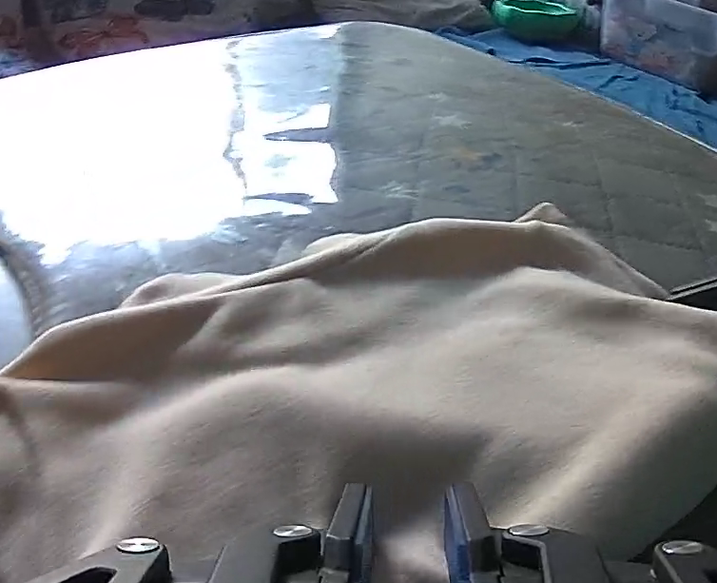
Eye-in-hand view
the cream garment at column 366, row 366 depth value: 19.7 centimetres
extra depth of pixel column 312, row 326 over pixel column 630, row 511: 5.5 centimetres
viewer distance to pixel column 408, row 242: 24.1 centimetres
pixel column 248, row 483 z-depth: 16.1 centimetres
deeper object, pixel column 86, row 286 vs pixel column 244, row 106: Pixel column 244, row 106
measured depth of pixel column 495, row 160: 42.5 centimetres
